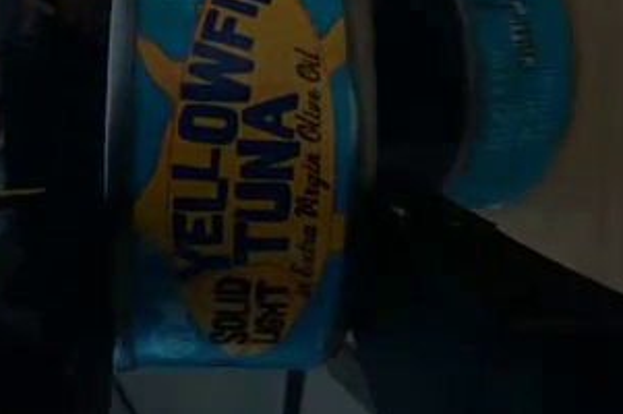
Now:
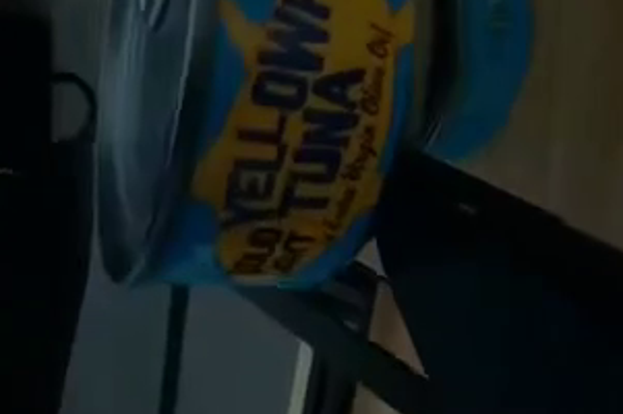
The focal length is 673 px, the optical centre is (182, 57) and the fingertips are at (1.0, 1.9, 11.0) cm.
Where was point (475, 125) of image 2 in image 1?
[508, 166]
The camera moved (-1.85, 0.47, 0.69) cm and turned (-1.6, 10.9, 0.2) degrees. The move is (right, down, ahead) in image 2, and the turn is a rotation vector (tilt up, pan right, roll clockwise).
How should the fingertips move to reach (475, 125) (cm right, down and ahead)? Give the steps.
Same point in image 1: (508, 166)
Lens distortion: small
With the camera's turn undone = (508, 166) rotated by (1.6, -10.9, -0.2) degrees = (361, 139)
Parallax in x = 361 - 475 = -114 px
Pixels from centre = 361 - 182 = 179 px
Depth = (focal length * move right - pixels from centre * move ahead) / parallax = (673 * (-1.85) - 179 * 0.69) / (-114) = (-1245.05 - 123.51) / (-114) = -1368.56 / (-114) = 12.0 cm
Right of the camera = (x - centre x) * depth / focal length = (475 - 182) * 12.0 / 673 = 5.2 cm
Down from the camera = (y - centre y) * depth / focal length = (125 - 57) * 12.0 / 673 = 1.2 cm
From the fingertips = (right, down, depth) - fingertips = (5.2, 1.2, 12.0) - (1.0, 1.9, 11.0) = (4.2, -0.7, 1.0) cm
Would closing now pinch that exact spot? maybe
